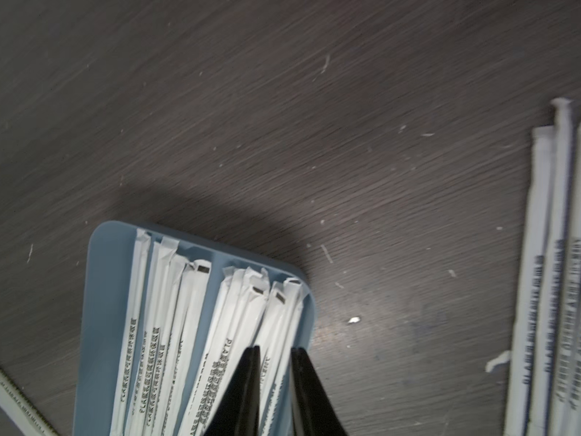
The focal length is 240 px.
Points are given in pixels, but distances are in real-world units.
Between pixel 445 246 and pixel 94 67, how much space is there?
1.098ft

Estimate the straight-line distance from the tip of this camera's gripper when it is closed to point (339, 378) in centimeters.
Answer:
14.9

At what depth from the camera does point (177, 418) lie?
0.770 feet

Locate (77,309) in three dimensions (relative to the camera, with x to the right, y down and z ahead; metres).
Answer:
(-0.234, 0.093, 0.258)

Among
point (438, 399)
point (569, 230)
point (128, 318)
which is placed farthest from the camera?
point (128, 318)

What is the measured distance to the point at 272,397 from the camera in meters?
0.212

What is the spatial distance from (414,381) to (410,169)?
0.159m

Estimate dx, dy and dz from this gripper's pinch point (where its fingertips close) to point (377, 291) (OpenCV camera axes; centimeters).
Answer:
(7.2, 0.4, 10.4)

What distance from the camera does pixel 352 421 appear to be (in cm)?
21.5

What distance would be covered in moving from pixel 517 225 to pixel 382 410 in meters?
0.172

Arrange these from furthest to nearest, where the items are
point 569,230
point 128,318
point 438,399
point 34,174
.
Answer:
point 34,174, point 128,318, point 438,399, point 569,230

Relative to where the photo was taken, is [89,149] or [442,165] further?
[89,149]

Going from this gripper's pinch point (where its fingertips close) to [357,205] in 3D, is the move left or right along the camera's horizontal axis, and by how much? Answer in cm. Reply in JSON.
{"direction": "right", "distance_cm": 5.5}

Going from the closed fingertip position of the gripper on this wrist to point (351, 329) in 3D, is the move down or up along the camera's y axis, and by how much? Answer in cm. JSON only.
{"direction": "down", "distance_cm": 3.6}

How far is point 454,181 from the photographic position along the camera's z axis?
0.590ft

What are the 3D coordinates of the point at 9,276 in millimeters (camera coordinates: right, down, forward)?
(-326, 63, 271)

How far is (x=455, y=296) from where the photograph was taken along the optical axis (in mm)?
189

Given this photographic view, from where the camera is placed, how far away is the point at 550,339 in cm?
17.9

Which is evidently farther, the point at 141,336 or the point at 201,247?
the point at 141,336

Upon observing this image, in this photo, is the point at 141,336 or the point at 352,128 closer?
the point at 352,128

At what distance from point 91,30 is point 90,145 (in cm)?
9.6

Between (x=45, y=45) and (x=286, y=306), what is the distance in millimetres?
323

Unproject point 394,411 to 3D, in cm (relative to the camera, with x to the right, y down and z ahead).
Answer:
(8.7, 15.1, 20.7)

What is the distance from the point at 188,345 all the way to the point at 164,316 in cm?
3.4

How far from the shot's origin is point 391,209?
0.622ft

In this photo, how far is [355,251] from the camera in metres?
0.198

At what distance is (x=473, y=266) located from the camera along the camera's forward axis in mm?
184
